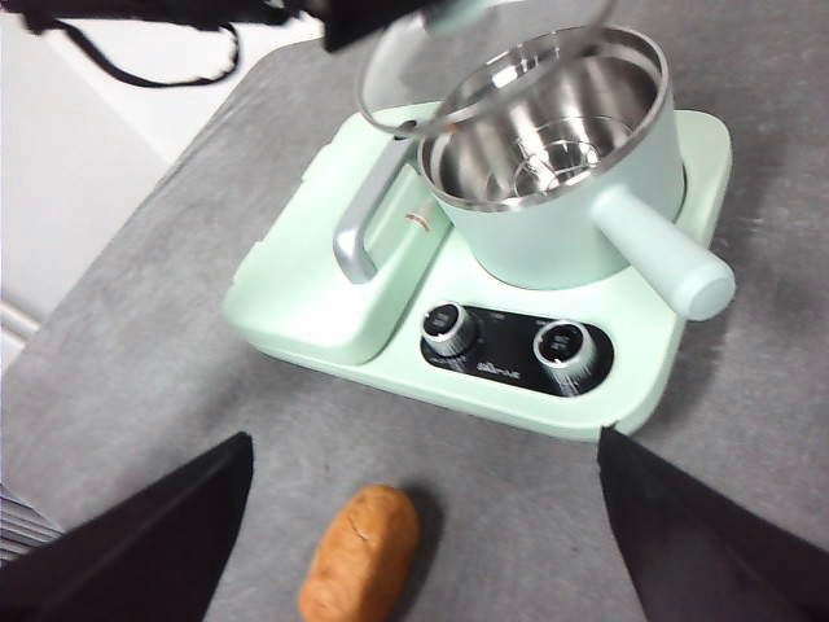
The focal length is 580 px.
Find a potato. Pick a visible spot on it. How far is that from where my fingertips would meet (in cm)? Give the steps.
Where the fingertips would meet: pixel (429, 449), depth ~ 12.3 cm
Potato: pixel (360, 572), depth ~ 34.2 cm
Ahead = object depth - fingertip depth = 34.2 - 12.3 = 21.9 cm
Right of the fingertips ~ -3.8 cm
Down from the fingertips ~ 12.4 cm
Total distance = sqrt(ahead**2 + right**2 + down**2) = sqrt(21.9**2 + (-3.8)**2 + 12.4**2) = 25.5 cm
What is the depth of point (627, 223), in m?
0.30
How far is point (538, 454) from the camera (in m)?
0.38
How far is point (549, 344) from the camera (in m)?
0.34
